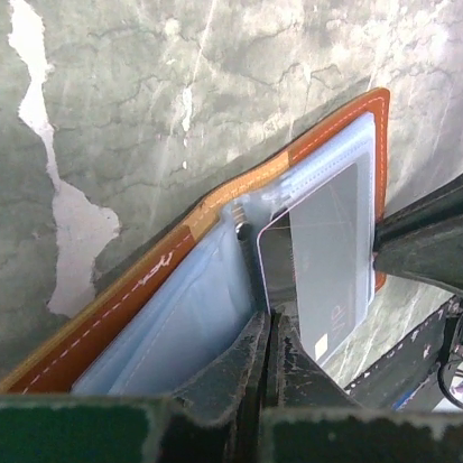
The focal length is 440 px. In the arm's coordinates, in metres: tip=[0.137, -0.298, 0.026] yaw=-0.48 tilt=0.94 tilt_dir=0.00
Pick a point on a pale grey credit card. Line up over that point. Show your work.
Pale grey credit card: pixel (321, 252)
Spot straight below the gripper: (252, 306)
Gap right in the picture ~ 0.022 m
Gap up in the picture ~ 0.018 m
Picture right, in the arm's axes = (cos(yaw), sin(yaw)) = (cos(-0.48), sin(-0.48)) = (0.887, -0.462)
Picture up, in the arm's axes = (-sin(yaw), cos(yaw)) = (0.462, 0.887)
Move = gap right * picture right + gap up * picture up = 0.022 * (0.887, -0.462) + 0.018 * (0.462, 0.887) = (0.028, 0.006) m
Goal = tip + move = (0.137, -0.298) + (0.028, 0.006) = (0.165, -0.292) m
Distance to move = sqrt(0.028**2 + 0.006**2) = 0.029 m
Lined up to begin with (within 0.02 m)? 0.029 >= 0.02, so no
